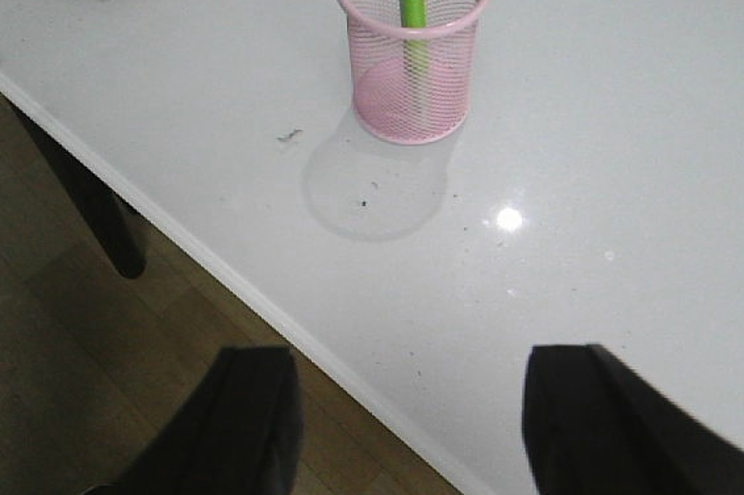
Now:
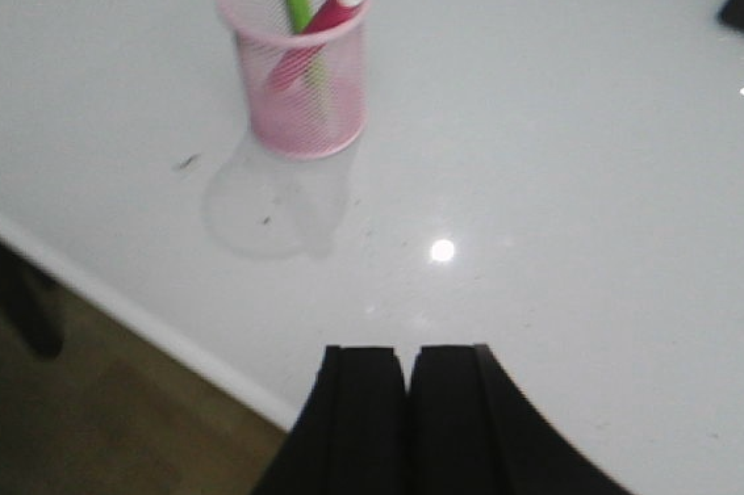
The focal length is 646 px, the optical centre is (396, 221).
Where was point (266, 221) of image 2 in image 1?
[363, 203]
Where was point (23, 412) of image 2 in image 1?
[105, 325]
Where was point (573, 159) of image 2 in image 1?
[679, 167]
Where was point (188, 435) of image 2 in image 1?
hidden
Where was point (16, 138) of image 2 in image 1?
[132, 97]
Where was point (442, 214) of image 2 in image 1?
[537, 214]
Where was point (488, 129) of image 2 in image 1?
[592, 127]
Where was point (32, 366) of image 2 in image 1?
[115, 283]
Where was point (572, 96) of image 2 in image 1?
[684, 98]
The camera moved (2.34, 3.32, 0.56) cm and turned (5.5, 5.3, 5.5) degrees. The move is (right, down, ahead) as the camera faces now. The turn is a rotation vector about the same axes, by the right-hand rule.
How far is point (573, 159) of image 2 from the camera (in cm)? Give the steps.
Match in image 1: (679, 167)
Lens distortion: small
Corrected for the turn = (679, 167) rotated by (-5.5, -5.3, -5.5) degrees = (606, 207)
Shift in y = 207 - 159 = 48 px
Pixels from centre = 207 - 221 = -14 px
Depth = (focal length * move down - pixels from centre * move ahead) / shift = (646 * 3.32 - (-14) * 0.56) / 48 = (2144.72 - (-7.84)) / 48 = 2152.56 / 48 = 44.8 cm
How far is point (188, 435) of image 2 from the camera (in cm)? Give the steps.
Match in image 1: hidden, so can't triangulate
Depth by eye ~ 113.0 cm
